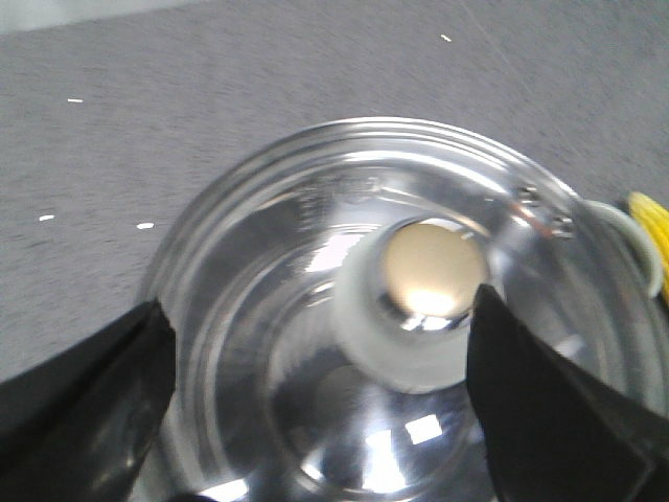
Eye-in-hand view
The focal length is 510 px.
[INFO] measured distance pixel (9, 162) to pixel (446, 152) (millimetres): 359
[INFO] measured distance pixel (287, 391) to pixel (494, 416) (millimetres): 217
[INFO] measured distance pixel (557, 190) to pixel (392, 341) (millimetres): 131
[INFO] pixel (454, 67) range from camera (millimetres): 527
